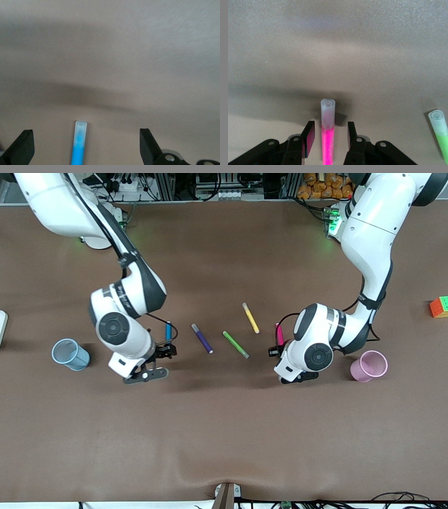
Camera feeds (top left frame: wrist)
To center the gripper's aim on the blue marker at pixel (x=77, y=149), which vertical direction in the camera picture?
down
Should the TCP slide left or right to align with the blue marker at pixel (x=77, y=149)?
left
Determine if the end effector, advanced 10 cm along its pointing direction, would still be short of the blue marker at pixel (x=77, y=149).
no
